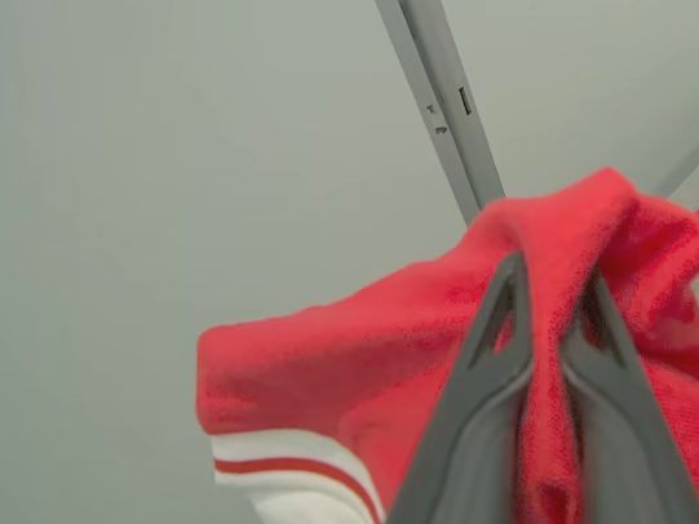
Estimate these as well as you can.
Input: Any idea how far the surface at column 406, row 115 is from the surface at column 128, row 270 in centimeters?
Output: 32.4 cm
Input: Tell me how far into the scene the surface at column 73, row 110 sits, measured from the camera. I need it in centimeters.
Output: 55.0 cm
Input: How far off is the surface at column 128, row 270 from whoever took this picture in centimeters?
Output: 59.9 cm
